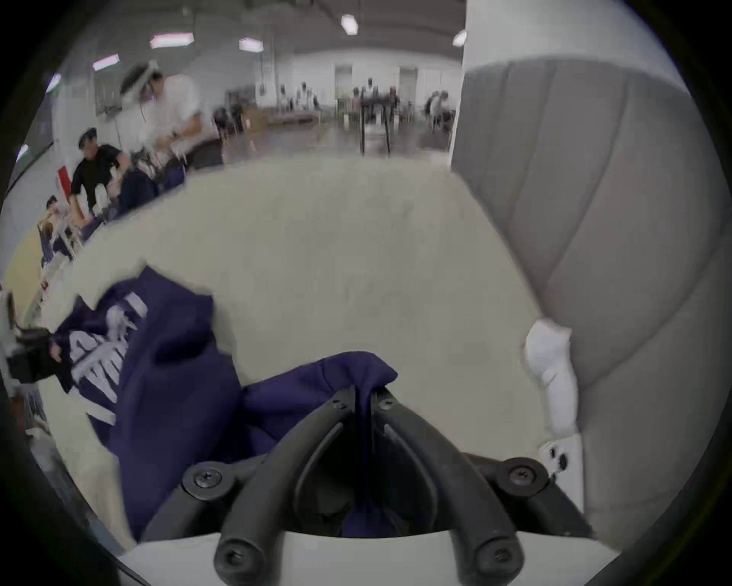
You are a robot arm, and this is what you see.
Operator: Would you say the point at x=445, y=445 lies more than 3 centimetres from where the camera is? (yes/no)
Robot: Yes.
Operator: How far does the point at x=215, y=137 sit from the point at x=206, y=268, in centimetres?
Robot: 119.1 centimetres.
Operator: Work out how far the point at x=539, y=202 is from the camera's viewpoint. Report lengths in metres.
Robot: 0.248 metres.
